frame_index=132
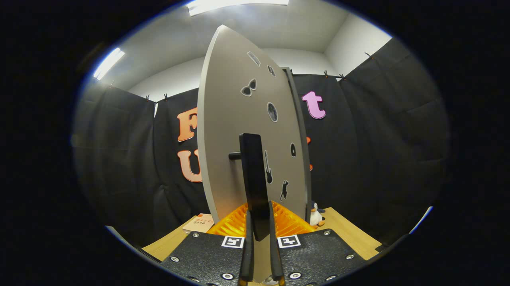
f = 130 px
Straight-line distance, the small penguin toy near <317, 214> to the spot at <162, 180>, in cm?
About 127.2 cm.

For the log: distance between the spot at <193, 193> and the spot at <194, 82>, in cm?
About 134.7 cm.

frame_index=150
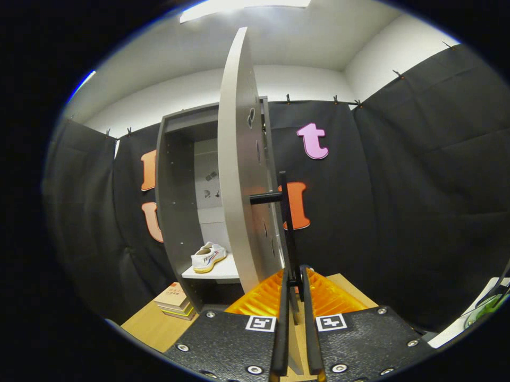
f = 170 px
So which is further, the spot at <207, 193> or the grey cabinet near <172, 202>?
The spot at <207, 193>.

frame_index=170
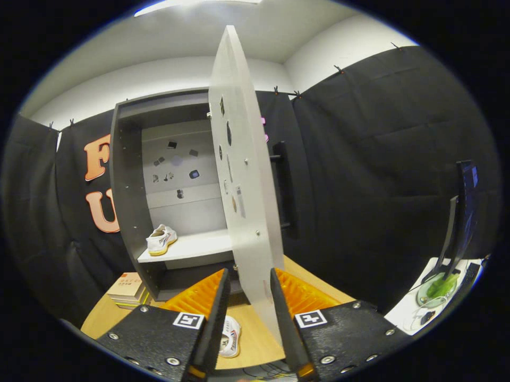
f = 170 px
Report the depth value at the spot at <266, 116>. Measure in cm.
About 117.1 cm.

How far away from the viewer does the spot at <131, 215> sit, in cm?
About 50.8 cm.

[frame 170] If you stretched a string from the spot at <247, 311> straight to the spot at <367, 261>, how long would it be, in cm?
About 84.7 cm.

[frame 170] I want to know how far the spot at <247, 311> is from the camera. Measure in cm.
About 49.3 cm.

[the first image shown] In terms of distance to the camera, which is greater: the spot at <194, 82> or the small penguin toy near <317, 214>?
The spot at <194, 82>.

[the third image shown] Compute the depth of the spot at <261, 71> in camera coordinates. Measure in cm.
About 161.4 cm.

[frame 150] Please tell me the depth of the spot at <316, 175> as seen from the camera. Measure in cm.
About 101.4 cm.

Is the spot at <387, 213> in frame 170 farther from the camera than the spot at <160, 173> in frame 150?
Yes.

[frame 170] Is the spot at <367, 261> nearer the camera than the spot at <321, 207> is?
Yes.

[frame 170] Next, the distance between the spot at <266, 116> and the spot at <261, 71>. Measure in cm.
About 111.4 cm.

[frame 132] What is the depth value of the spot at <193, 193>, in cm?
About 95.2 cm.

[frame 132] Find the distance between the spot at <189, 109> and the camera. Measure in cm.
About 103.0 cm.

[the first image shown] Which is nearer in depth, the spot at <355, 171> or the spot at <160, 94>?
The spot at <355, 171>.

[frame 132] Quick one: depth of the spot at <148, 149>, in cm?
About 90.8 cm.

